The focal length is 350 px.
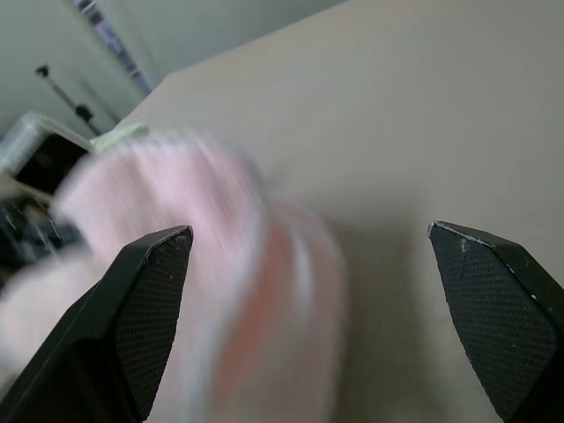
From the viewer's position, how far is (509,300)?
6.8 cm

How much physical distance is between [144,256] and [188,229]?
32 mm

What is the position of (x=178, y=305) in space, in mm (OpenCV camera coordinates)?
(-26, 25, 90)

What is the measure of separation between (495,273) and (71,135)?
0.787ft

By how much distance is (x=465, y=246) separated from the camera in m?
0.084

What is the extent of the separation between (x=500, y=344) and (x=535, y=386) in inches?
0.40

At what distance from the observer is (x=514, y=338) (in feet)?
0.217

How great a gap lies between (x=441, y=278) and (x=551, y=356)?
0.039 m

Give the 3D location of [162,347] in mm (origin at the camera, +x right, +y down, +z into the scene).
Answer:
(-26, 31, 78)

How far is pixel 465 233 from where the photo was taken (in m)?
0.085

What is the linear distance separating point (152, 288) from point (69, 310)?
0.015 m

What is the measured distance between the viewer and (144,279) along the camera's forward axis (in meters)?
0.069

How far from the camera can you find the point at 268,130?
400 mm

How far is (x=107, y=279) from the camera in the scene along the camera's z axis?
68mm

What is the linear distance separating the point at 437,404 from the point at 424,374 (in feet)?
0.042

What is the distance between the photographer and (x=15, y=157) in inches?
7.95

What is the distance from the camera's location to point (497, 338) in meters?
0.071

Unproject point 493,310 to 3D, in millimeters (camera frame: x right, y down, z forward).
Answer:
(45, 21, 72)
